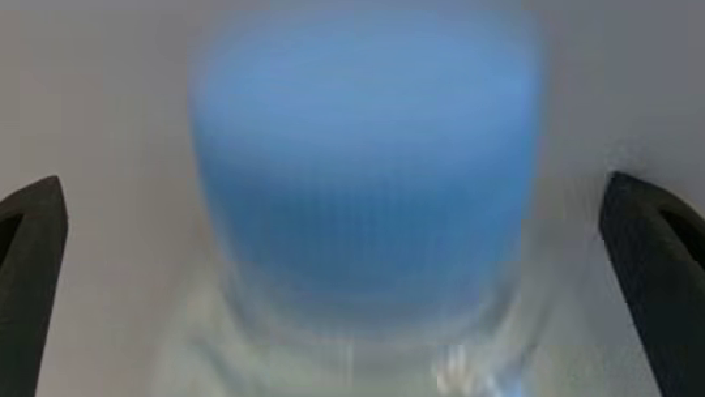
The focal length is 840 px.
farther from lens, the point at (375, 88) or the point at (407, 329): The point at (407, 329)
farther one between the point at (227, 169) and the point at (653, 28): The point at (227, 169)
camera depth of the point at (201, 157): 14.5 cm
